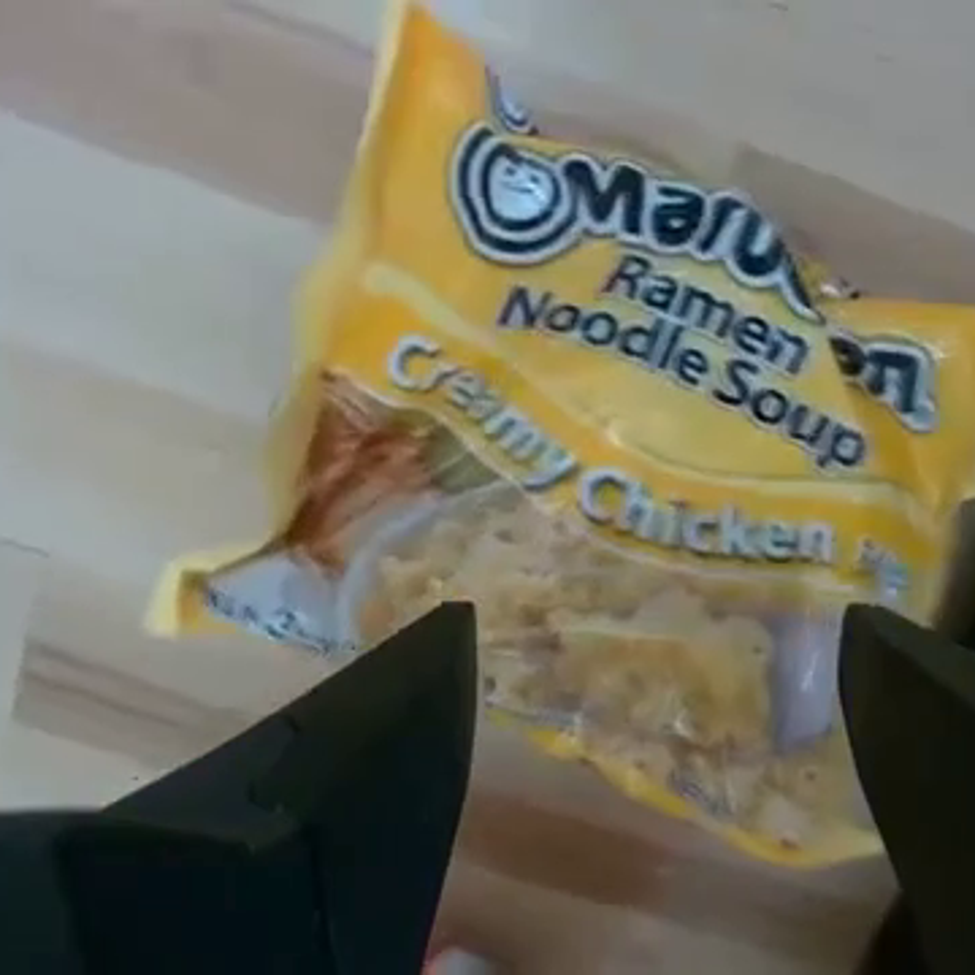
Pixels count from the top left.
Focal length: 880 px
(1) Hey, is the hand aimed at the yellow crinkly creamy-chicken ramen packet near (591, 448) to within about 40mm? True or false?
Solution: true
(2) How far should I advance the hand so its fingertips are level with the yellow crinkly creamy-chicken ramen packet near (591, 448)? Report lengths in millimeters. Use a full sentence.
Solution: The remaining forward travel before the fingers are even with the yellow crinkly creamy-chicken ramen packet near (591, 448) is 38mm.
